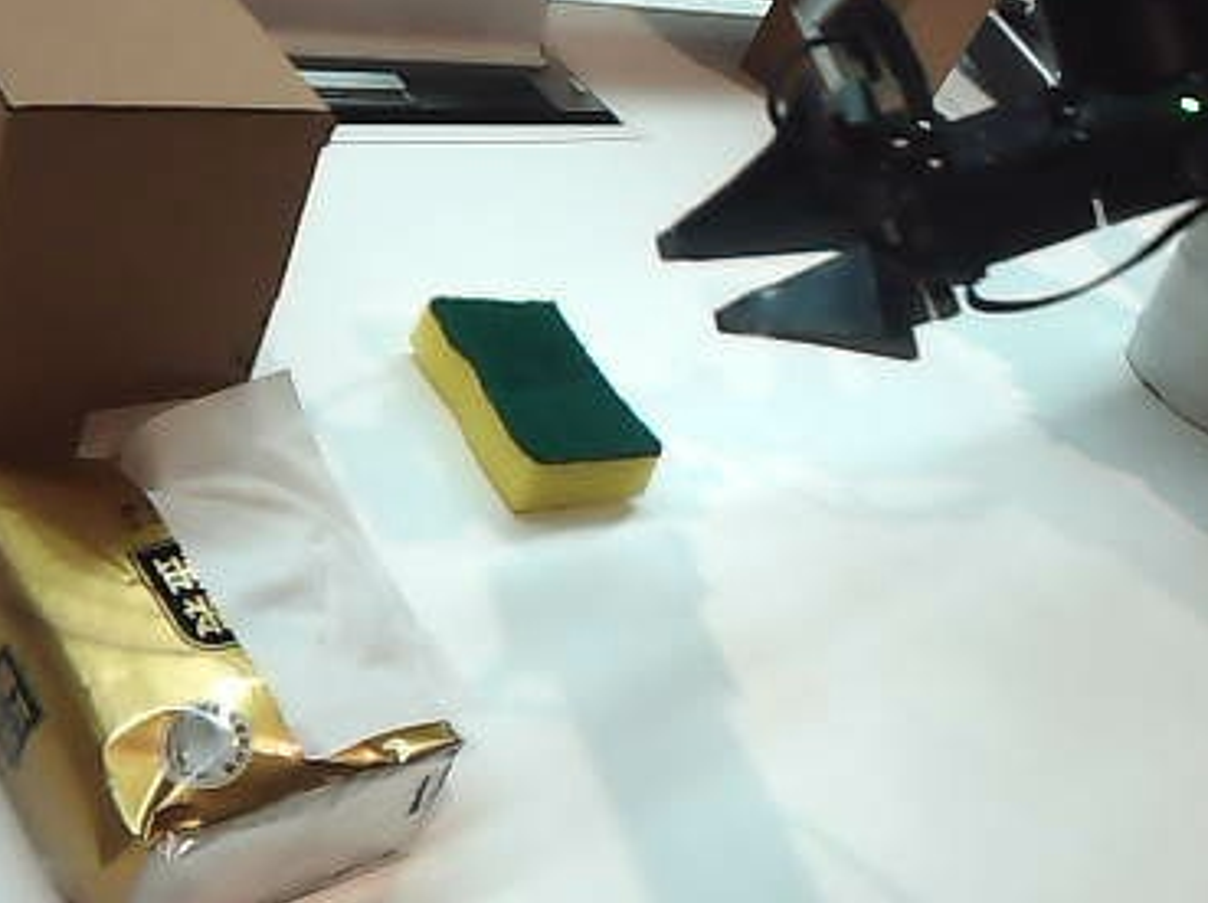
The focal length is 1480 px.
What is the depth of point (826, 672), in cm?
61.7
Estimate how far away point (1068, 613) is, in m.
0.73
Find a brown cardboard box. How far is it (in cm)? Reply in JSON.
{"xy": [11, 142], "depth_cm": 36.3}
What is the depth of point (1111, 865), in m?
0.60
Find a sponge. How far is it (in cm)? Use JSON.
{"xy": [558, 440], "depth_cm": 60.5}
